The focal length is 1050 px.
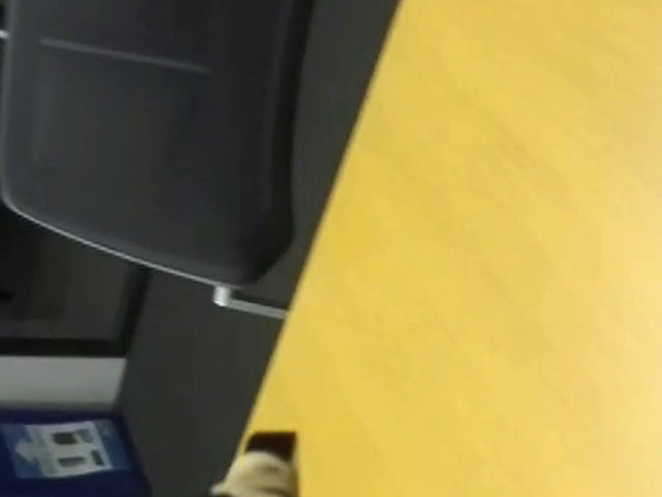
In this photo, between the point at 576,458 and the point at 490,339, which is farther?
the point at 490,339

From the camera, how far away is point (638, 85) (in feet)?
1.854

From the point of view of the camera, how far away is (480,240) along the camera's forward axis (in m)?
0.680

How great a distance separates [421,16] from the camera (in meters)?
0.750

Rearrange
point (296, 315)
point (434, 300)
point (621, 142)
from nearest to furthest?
point (621, 142), point (434, 300), point (296, 315)

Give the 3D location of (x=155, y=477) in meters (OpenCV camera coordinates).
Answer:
(-0.699, 0.920, 4.205)

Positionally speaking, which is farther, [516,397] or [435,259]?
[435,259]

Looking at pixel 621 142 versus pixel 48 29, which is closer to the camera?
pixel 621 142

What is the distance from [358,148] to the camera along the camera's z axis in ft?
2.689

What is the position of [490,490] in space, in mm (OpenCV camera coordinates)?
(101, 154, 655)

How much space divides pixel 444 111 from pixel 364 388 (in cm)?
22.0

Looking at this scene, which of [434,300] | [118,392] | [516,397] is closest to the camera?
[516,397]

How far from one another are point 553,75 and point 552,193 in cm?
6.9

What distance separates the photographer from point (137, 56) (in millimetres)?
1048

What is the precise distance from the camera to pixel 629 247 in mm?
562

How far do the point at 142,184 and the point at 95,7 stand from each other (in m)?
0.169

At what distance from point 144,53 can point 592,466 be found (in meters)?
0.653

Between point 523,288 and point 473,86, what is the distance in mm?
144

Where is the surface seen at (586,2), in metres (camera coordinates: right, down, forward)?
(0.146, -0.139, 0.603)

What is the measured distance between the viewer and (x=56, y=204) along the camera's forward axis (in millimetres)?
1008

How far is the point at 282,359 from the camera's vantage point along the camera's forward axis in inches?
36.05

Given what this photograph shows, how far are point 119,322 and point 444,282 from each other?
4030mm

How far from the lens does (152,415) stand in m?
4.254
